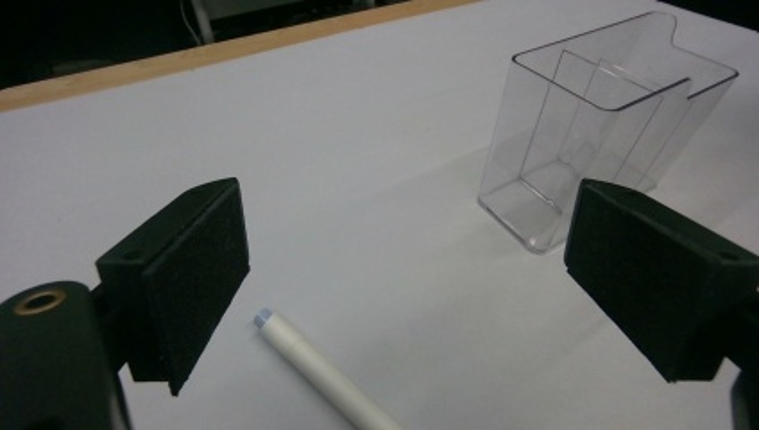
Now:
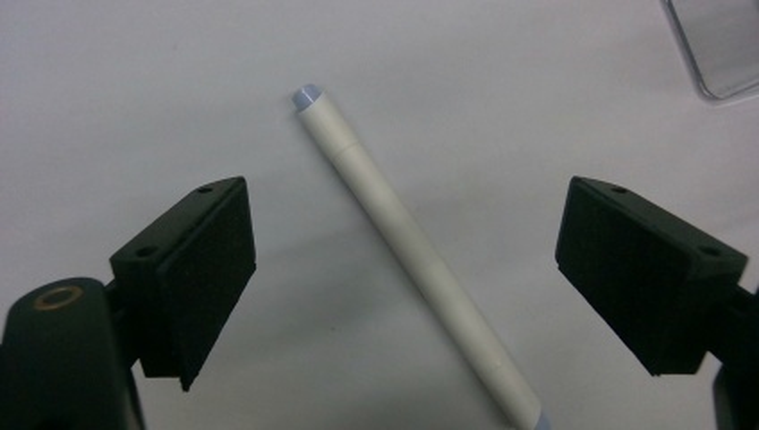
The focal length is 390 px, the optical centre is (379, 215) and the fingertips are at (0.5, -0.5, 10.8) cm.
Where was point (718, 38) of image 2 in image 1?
[529, 219]
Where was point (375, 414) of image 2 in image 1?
out of view
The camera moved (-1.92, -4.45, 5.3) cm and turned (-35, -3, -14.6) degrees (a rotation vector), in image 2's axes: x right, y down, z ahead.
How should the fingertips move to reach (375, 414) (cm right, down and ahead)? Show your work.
Match in image 1: out of view, so can't triangulate
Estimated depth ≈ 14.1 cm
Right of the camera = (x − centre x) × depth ÷ focal length = (375 − 379) × 14.1 ÷ 390 = -0.1 cm
Down from the camera = (y − centre y) × depth ÷ focal length = (414 − 215) × 14.1 ÷ 390 = 7.2 cm
From the fingertips = (right, down, depth) − fingertips = (-0.1, 7.2, 14.1) − (0.5, -0.5, 10.8) = (-0.6, 7.7, 3.3) cm
Would the fingertips close on that exact spot? no
